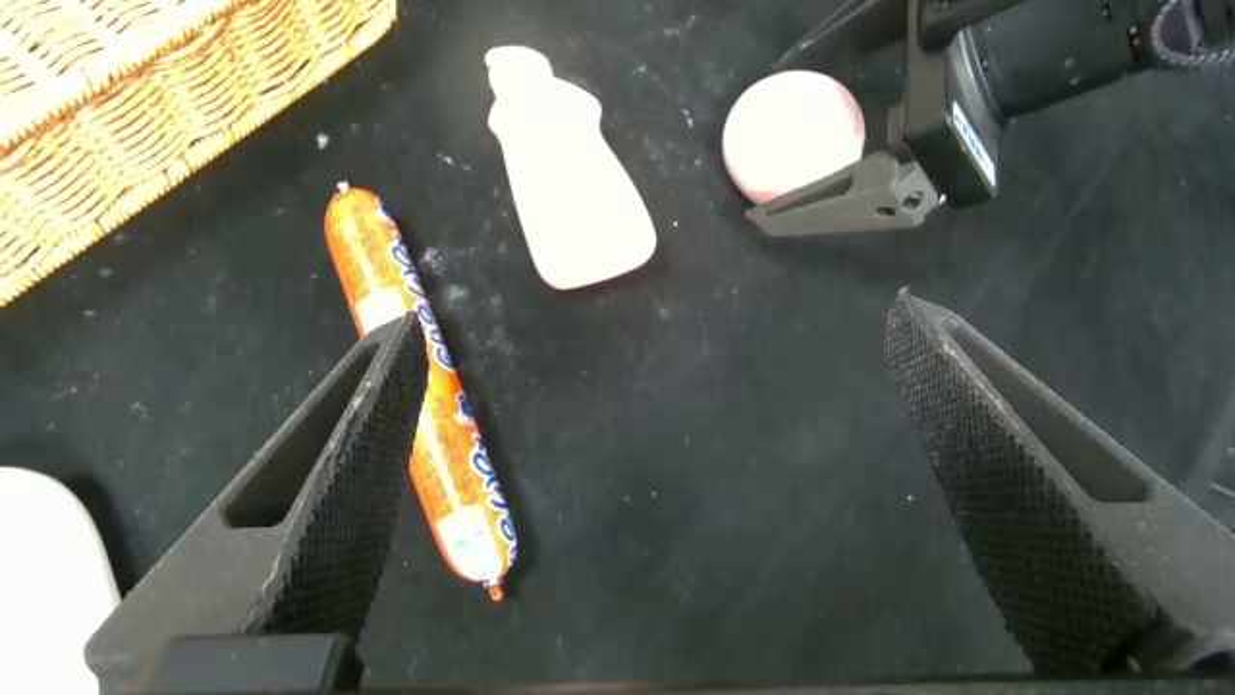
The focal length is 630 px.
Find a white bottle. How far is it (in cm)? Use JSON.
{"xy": [585, 219], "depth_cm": 26.6}
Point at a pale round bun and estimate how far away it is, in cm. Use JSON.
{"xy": [795, 128], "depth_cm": 29.1}
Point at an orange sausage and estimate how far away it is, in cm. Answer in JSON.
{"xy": [452, 466], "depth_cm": 22.8}
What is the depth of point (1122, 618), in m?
0.066
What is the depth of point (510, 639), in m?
0.237
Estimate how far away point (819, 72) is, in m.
0.311
